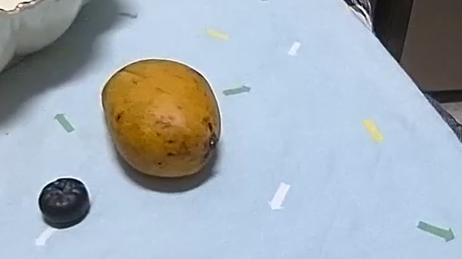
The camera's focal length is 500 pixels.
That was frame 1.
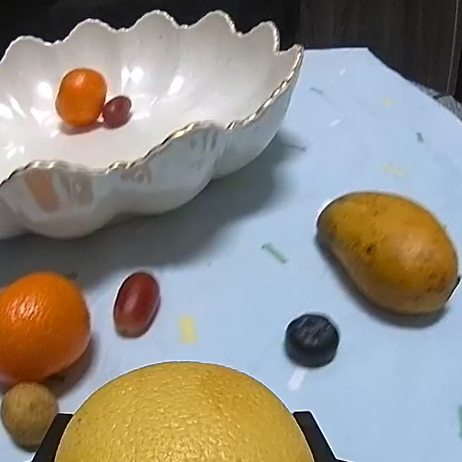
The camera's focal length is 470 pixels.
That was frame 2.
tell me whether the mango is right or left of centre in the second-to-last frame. Left
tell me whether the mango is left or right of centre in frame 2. Right
